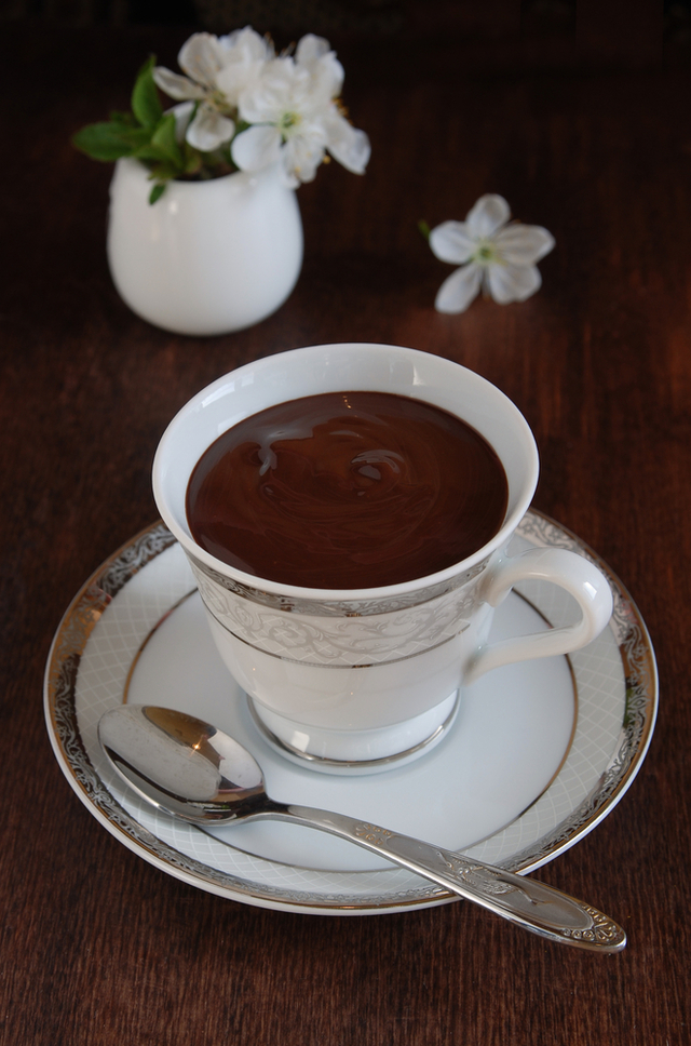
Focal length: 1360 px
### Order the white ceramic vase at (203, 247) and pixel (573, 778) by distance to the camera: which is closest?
Pixel (573, 778)

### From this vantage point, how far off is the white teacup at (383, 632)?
28.4 centimeters

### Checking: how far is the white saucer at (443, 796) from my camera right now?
31.3 centimeters

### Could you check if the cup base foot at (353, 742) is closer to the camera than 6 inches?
Nope

